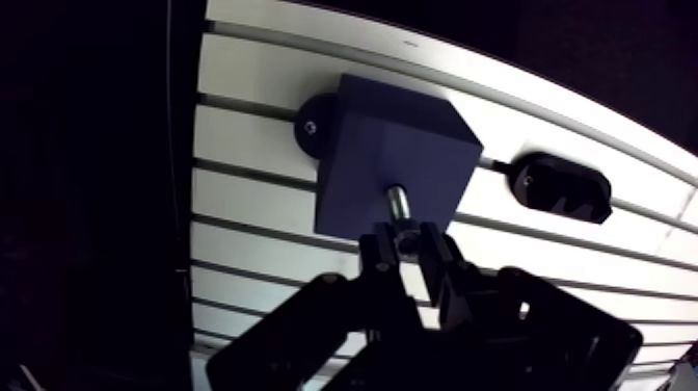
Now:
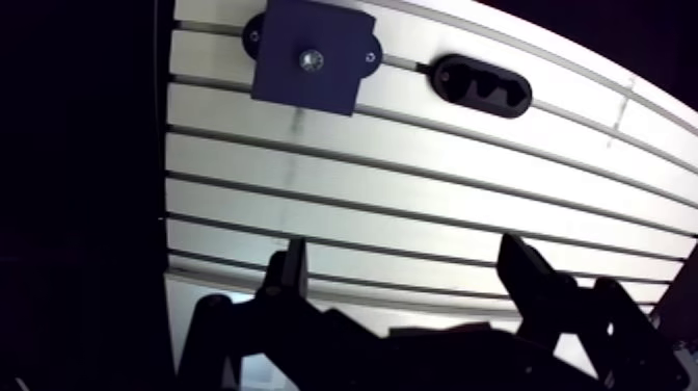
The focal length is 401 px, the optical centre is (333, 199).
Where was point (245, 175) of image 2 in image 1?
[286, 271]
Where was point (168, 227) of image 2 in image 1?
[194, 310]
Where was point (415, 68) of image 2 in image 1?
[492, 165]
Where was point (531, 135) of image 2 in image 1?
[598, 232]
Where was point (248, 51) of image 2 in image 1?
[302, 145]
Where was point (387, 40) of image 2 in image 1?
hidden
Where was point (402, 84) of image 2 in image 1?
[477, 187]
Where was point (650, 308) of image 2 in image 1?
[671, 364]
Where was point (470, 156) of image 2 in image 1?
[534, 254]
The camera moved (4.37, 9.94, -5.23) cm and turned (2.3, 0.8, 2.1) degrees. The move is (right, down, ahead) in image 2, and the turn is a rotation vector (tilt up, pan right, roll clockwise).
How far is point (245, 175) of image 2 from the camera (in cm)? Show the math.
In image 1: (286, 271)
Lens distortion: small
Corrected for the turn = (286, 271) rotated by (-2.3, -0.8, -2.1) degrees = (283, 290)
Shift in y = 290 - 175 = 115 px
Pixels from centre = 290 - 199 = 91 px
Depth = (focal length · move down - pixels from centre · move ahead) / shift = (401 · 9.94 - 91 · (-5.23)) / 115 = (3985.94 - (-475.93)) / 115 = 4461.87 / 115 = 38.8 cm
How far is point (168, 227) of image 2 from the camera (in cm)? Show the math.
In image 1: (194, 310)
Lens distortion: too large to triangulate
Estimated depth ≈ 41.3 cm
